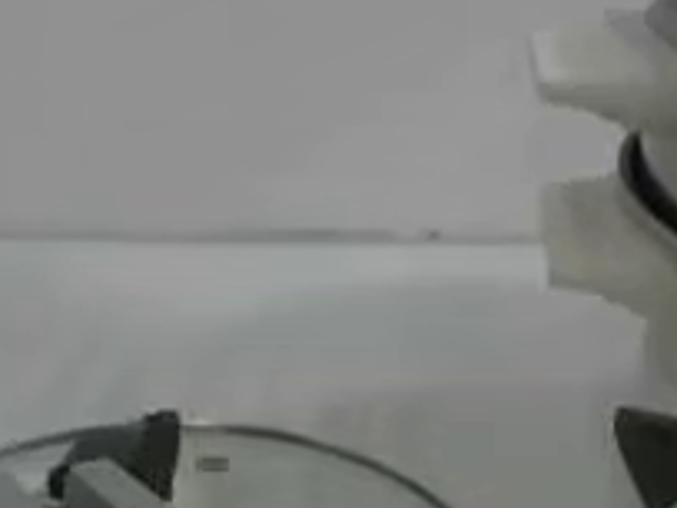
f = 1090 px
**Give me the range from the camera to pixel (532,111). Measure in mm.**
Estimated at 668 mm.

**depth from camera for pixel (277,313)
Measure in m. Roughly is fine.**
Looks like 0.61 m.

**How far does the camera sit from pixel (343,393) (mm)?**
Somewhere near 537 mm.

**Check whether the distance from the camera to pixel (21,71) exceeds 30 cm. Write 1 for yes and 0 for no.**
1

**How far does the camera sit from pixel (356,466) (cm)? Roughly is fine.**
47 cm from the camera.

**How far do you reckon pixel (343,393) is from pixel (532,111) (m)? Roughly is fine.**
About 0.23 m, straight-line.

